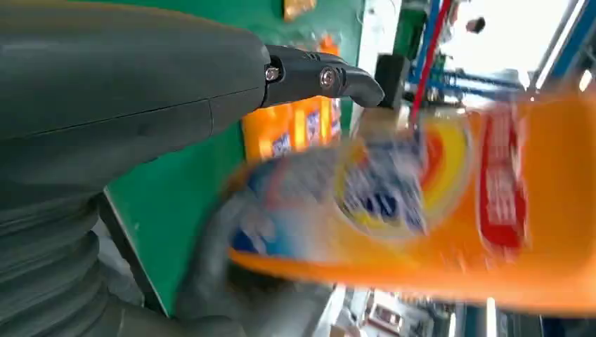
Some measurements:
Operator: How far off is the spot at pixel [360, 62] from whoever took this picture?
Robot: 89.3 centimetres
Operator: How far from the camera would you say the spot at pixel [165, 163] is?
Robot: 34.9 centimetres
